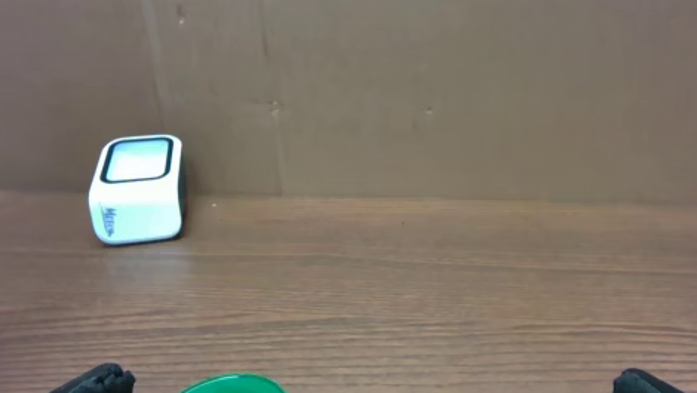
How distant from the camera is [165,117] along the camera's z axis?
25.18 inches

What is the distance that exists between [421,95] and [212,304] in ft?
1.096

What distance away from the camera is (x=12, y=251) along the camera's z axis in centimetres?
54.1

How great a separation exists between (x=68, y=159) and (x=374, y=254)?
465 millimetres

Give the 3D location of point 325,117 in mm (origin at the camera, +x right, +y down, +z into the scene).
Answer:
(-27, -97, 608)

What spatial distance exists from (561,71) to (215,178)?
0.457m

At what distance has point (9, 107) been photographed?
668mm

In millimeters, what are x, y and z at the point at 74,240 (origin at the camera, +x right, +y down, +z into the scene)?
(-306, 51, 557)

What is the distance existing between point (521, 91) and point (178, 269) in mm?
427

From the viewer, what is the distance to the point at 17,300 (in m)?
0.454

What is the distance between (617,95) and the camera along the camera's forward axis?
0.541 m

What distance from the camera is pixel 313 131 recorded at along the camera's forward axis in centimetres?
61.7

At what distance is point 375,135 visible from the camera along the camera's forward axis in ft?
1.992

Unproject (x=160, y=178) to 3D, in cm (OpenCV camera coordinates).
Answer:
(-20.4, -1.9, 54.1)

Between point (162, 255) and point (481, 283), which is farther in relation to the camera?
point (162, 255)

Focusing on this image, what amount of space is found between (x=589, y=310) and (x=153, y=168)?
471 mm

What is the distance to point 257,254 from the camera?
512 millimetres

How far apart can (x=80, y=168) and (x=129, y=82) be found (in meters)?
0.157

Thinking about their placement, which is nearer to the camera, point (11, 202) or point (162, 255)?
point (162, 255)

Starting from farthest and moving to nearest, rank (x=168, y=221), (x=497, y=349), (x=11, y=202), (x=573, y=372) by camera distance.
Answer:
(x=11, y=202) > (x=168, y=221) > (x=497, y=349) > (x=573, y=372)

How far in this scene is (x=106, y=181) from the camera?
0.540 meters

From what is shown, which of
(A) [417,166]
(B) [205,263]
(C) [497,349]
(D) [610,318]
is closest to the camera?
(C) [497,349]

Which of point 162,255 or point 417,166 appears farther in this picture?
point 417,166
